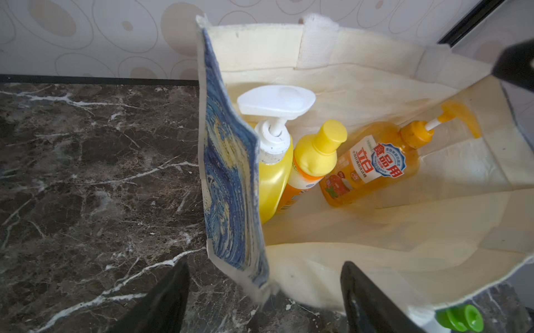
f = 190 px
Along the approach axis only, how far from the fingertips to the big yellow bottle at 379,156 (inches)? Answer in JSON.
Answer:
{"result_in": 8.1}
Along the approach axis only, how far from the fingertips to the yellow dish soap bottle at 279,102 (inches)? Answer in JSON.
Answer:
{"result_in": 2.6}
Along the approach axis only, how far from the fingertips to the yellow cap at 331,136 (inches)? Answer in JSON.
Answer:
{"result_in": 4.6}
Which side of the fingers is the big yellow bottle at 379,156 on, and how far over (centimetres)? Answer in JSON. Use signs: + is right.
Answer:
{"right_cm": 18.0}
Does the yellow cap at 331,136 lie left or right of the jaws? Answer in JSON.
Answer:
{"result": "right"}
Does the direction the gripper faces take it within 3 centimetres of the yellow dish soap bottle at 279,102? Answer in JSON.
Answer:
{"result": false}
